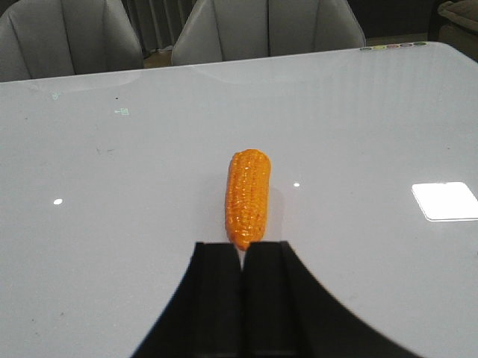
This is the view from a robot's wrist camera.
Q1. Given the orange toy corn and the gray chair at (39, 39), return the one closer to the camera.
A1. orange toy corn

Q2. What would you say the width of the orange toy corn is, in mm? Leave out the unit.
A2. 39

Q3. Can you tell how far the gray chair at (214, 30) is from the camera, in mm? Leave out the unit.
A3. 968

